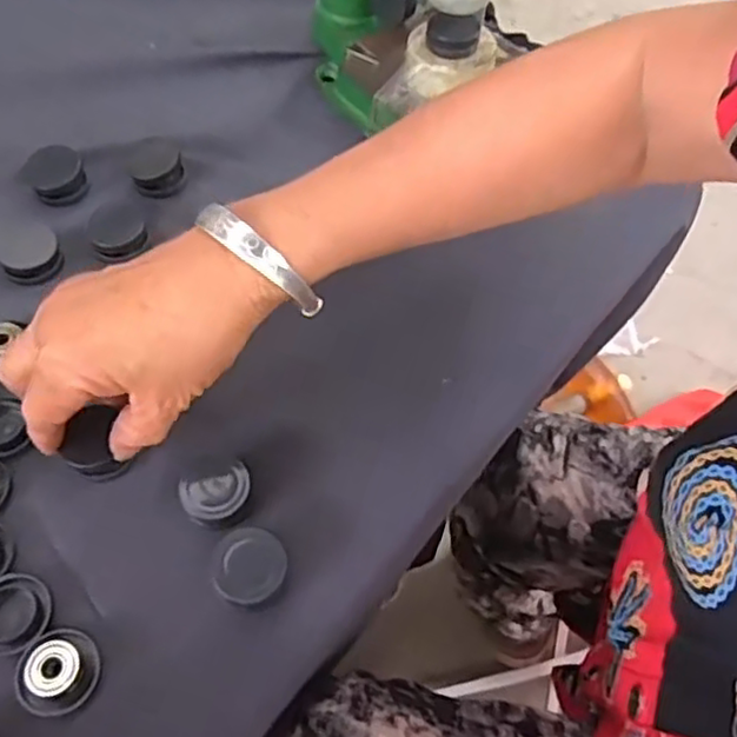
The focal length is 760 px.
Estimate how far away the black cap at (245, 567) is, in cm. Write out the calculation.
Edge pixels: (250, 527), (250, 607)
Real size ≈ 3.6 cm
Size in pixels = 607 - 527 = 80 px
Distance from the camera = focal length · real size / size in pixels = 760 · 3.6 / 80 = 34.2 cm
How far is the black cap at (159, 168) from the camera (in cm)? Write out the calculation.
Edge pixels: (156, 138), (156, 198)
Real size ≈ 3.7 cm
Size in pixels = 198 - 138 = 60 px
Distance from the camera = focal length · real size / size in pixels = 760 · 3.7 / 60 = 46.9 cm
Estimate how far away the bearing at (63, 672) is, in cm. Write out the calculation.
Edge pixels: (58, 629), (58, 716)
Real size ≈ 3.7 cm
Size in pixels = 716 - 629 = 87 px
Distance from the camera = focal length · real size / size in pixels = 760 · 3.7 / 87 = 32.3 cm
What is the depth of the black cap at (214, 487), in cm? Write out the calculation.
Edge pixels: (177, 491), (251, 491)
Real size ≈ 3.5 cm
Size in pixels = 251 - 177 = 74 px
Distance from the camera = focal length · real size / size in pixels = 760 · 3.5 / 74 = 35.9 cm
